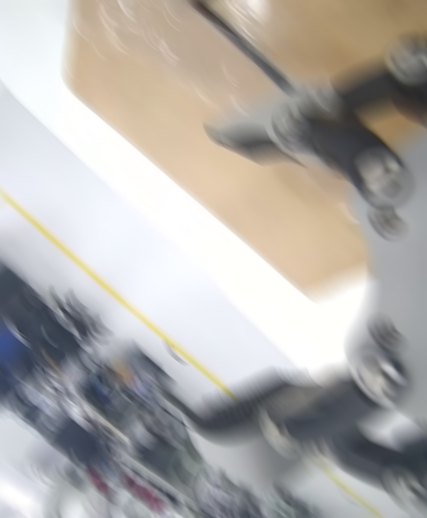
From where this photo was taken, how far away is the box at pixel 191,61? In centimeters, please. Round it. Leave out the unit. 19
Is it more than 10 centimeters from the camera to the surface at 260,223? Yes.
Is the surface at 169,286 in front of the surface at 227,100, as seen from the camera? No.
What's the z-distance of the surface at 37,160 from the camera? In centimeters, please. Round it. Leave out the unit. 158
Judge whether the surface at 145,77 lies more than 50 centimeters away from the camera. No.
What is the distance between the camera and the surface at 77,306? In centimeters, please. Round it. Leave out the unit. 281
